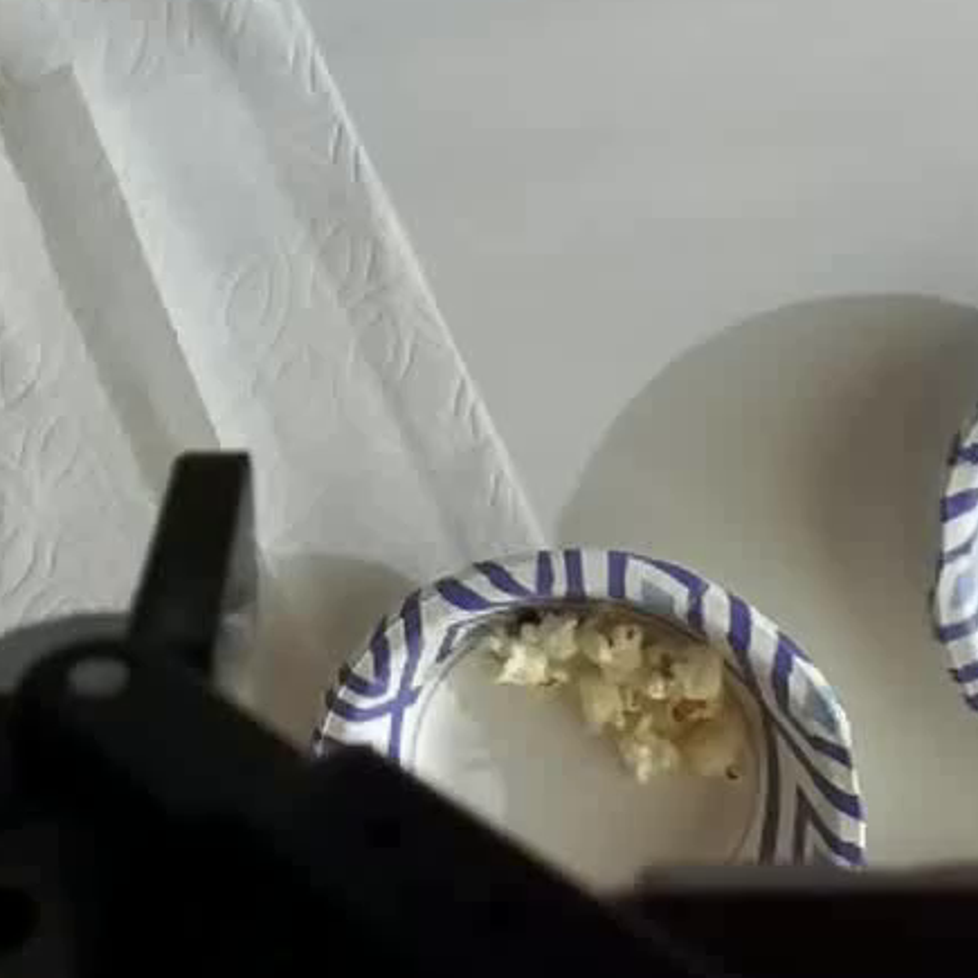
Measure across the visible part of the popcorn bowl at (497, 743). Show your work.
True span ≈ 13.7 cm
Edge pixels: (398, 607), (861, 838)
Apparent span = √((861 - 398)² + (838 - 607)²) = 517 px
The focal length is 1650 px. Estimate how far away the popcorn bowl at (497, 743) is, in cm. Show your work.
Depth = focal length · true span / apparent span = 1650 · 13.7 / 517 = 43.7 cm
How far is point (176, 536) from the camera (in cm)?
14.0
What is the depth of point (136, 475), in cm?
47.9
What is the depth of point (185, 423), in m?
0.474
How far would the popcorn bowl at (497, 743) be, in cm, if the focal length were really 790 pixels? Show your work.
Depth = focal length · true span / apparent span = 790 · 13.7 / 517 = 20.9 cm
